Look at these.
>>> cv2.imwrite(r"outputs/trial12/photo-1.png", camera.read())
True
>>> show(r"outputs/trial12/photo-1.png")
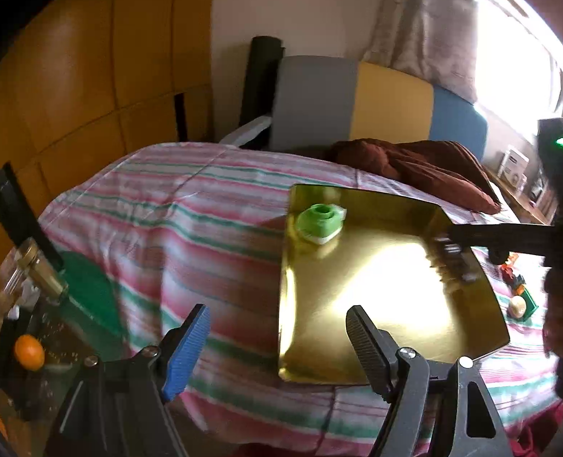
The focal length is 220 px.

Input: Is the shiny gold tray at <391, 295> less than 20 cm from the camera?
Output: no
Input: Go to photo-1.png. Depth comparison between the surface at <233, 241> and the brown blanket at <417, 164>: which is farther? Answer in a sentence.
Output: Ranking the surface at <233, 241> and the brown blanket at <417, 164> by depth, the farther comes out as the brown blanket at <417, 164>.
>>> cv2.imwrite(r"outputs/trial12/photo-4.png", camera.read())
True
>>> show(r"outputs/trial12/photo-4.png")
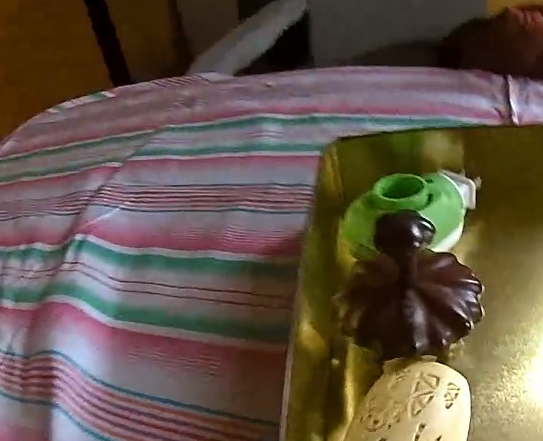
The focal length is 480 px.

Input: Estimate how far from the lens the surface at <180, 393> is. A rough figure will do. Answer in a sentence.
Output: The distance from the camera to the surface at <180, 393> is 23 cm.
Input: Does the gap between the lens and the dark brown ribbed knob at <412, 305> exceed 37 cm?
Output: no
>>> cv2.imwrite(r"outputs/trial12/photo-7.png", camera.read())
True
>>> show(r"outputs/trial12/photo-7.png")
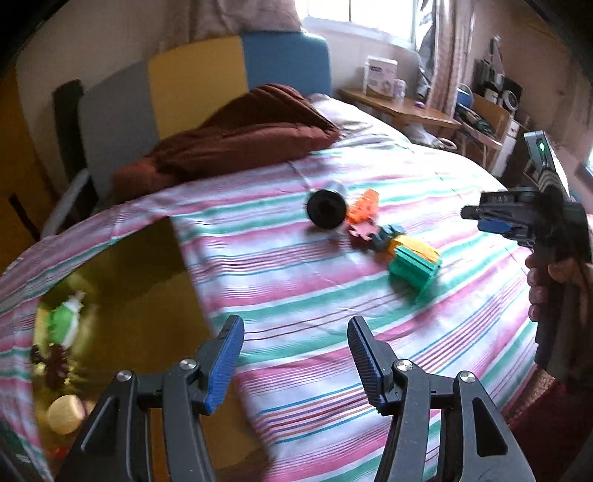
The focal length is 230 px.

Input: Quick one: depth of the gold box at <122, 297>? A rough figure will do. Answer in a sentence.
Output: The gold box at <122, 297> sits 23 cm from the camera.
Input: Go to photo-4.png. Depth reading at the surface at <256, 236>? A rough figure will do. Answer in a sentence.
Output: In camera coordinates, the surface at <256, 236> has a depth of 31 cm.
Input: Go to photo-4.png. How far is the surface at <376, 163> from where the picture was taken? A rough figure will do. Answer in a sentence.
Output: The surface at <376, 163> appears at a camera distance of 28 cm.
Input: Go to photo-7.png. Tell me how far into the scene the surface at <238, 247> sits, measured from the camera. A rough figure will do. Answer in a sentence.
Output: The surface at <238, 247> is at a depth of 28 cm.
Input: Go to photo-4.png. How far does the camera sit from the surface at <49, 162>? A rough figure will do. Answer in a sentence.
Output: The estimated depth of the surface at <49, 162> from the camera is 54 cm.
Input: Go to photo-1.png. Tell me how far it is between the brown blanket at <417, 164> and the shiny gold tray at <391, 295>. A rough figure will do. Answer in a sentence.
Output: Measured point to point, the brown blanket at <417, 164> and the shiny gold tray at <391, 295> are 41 cm apart.
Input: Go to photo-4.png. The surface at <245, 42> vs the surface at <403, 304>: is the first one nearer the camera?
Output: no
